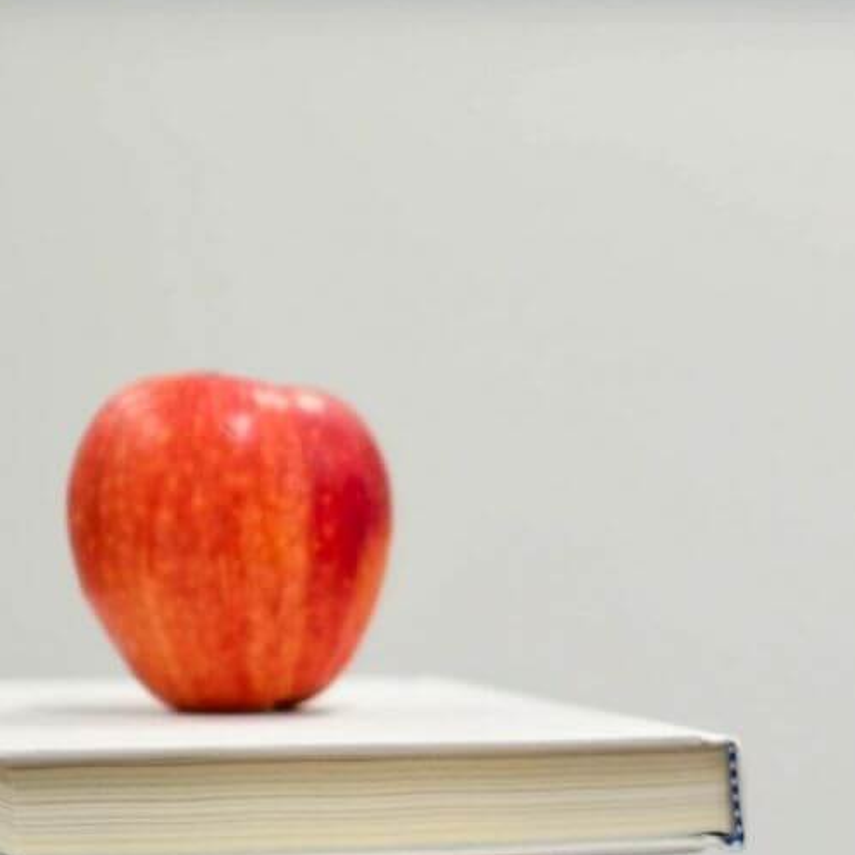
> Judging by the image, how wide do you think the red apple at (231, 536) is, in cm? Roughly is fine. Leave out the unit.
8
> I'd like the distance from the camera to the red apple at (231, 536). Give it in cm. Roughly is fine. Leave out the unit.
87
